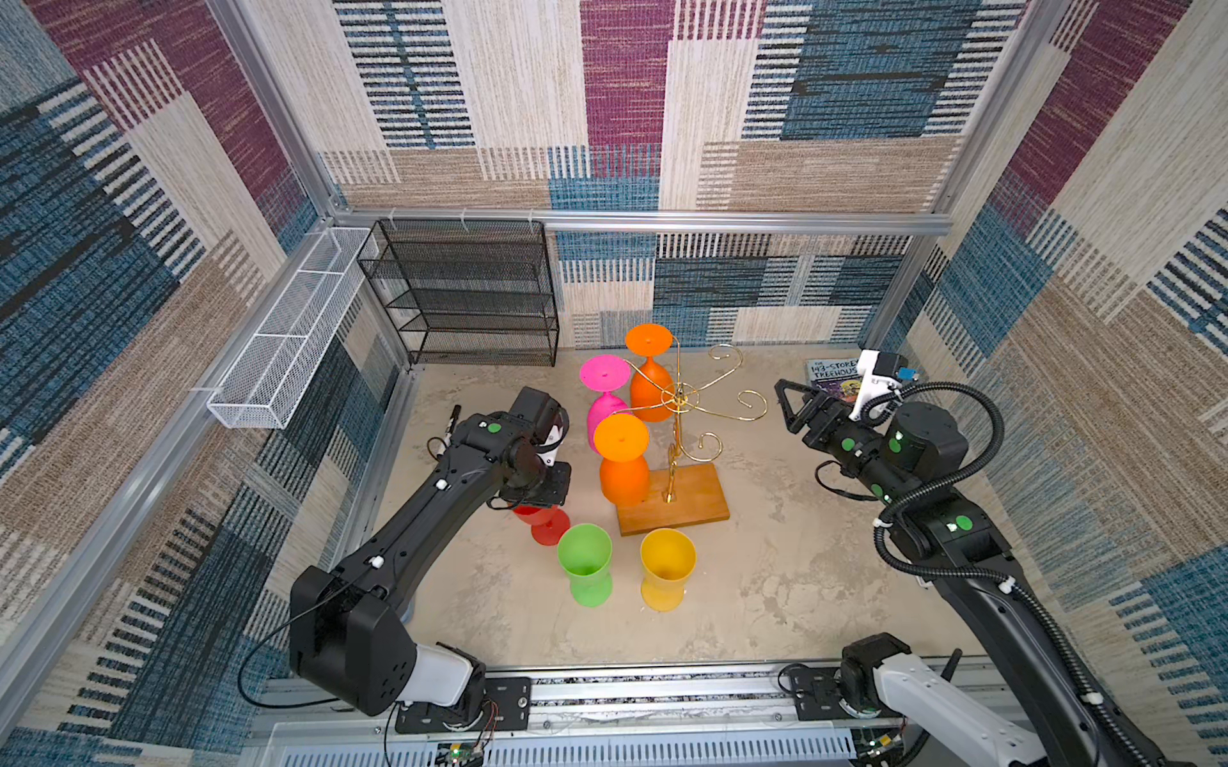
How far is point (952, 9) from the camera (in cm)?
72.9
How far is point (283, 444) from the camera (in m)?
0.821
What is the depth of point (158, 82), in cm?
60.3
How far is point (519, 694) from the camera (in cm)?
75.7
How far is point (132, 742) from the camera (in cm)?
55.9
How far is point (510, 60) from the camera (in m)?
0.762
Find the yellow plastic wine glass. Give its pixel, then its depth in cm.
(668, 555), 79.2 cm
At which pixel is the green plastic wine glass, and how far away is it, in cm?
(585, 550), 79.3 cm
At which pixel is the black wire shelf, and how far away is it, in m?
(458, 293), 1.125 m
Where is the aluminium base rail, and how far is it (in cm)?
(575, 718), 73.9 cm
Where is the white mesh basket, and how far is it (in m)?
(265, 382), 0.720 m
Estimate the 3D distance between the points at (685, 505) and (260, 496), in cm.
72.4
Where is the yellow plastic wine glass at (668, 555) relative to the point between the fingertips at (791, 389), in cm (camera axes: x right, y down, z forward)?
-16.3, 27.0, 10.5
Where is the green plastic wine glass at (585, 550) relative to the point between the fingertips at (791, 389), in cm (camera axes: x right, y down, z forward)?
-29.9, 26.1, 10.6
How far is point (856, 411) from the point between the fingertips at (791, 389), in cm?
11.1
